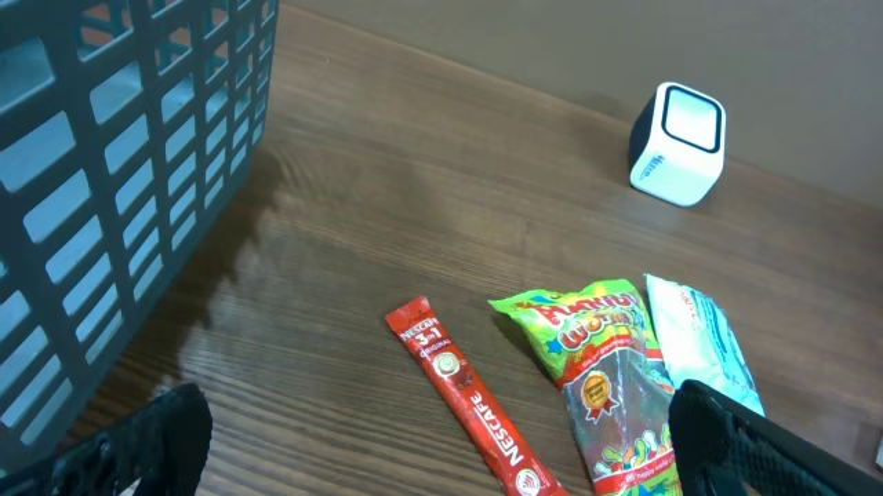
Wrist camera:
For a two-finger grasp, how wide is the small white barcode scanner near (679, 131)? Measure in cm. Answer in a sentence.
In reality, the small white barcode scanner near (679, 131) is 10.4 centimeters wide.
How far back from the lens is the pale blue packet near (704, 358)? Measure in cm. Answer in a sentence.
In this image, the depth of the pale blue packet near (704, 358) is roughly 32.6 centimeters.
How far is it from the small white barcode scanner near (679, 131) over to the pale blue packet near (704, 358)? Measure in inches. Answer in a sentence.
distance from the small white barcode scanner near (679, 131) to the pale blue packet near (704, 358) is roughly 11.1 inches
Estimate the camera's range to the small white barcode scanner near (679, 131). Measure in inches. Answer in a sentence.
The camera sees the small white barcode scanner near (679, 131) at a depth of 19.5 inches.
